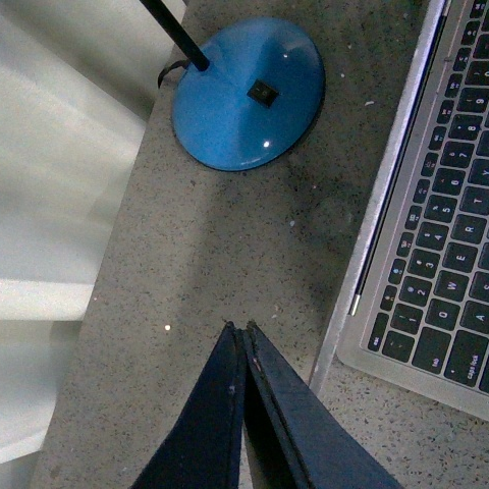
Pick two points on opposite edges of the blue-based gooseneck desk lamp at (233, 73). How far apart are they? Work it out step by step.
Physical span ≈ 12.6 cm
Edges: (176, 89), (317, 52)
Apparent span = √((317 − 176)² + (89 − 52)²) = 146 px
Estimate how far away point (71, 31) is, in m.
0.361
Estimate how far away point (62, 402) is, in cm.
40.1
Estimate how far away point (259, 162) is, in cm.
33.4
